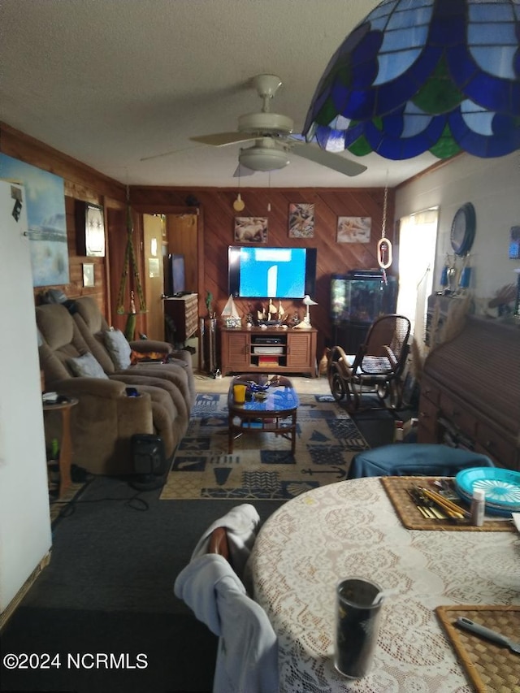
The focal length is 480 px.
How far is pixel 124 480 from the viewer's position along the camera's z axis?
3.29 m

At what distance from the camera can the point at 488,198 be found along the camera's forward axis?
11.3 ft

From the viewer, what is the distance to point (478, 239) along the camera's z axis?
360 centimetres

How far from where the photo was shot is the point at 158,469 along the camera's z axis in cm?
321

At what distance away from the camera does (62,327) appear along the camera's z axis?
3.82 metres

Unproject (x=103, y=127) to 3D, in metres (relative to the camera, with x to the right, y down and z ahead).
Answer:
(-1.11, -1.56, 3.39)

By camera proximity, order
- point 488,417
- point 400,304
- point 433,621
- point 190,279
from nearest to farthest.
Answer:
point 433,621
point 488,417
point 400,304
point 190,279

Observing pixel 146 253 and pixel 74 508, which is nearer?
pixel 74 508

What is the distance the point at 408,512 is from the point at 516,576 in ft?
1.14

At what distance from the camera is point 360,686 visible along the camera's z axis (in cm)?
90

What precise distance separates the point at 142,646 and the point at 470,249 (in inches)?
134

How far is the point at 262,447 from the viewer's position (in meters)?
3.85

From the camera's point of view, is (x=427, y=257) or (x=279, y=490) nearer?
(x=279, y=490)

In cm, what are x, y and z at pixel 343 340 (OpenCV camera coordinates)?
(105, -7, 598)

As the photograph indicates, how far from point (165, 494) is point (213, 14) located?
261 centimetres

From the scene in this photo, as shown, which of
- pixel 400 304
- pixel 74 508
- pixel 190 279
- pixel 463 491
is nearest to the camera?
pixel 463 491

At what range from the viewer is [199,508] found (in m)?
2.91

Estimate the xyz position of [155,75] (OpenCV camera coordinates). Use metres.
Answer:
(-0.53, -1.38, 2.43)

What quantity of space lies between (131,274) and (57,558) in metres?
4.09

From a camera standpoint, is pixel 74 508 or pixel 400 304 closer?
pixel 74 508

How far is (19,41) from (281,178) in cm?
364

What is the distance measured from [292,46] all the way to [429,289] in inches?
123

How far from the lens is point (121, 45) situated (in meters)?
2.10
